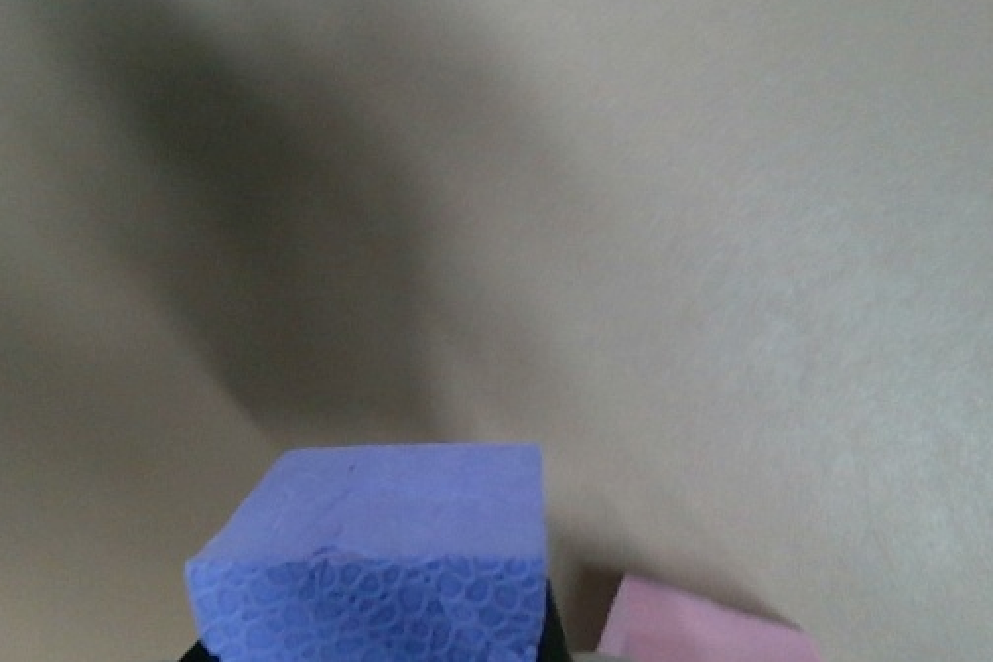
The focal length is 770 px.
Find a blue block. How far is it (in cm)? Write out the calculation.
Position in the image: (369, 597)
Endpoints: (198, 625), (540, 625)
Size in the image = 540 - 198 = 342 px
True size ≈ 5.6 cm
Distance from the camera = focal length · true size / size in the image = 770 · 5.6 / 342 = 12.6 cm
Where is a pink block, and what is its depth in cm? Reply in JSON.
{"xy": [692, 643], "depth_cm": 24.9}
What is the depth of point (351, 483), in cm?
15.5
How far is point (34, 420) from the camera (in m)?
0.296
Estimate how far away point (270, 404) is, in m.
0.276
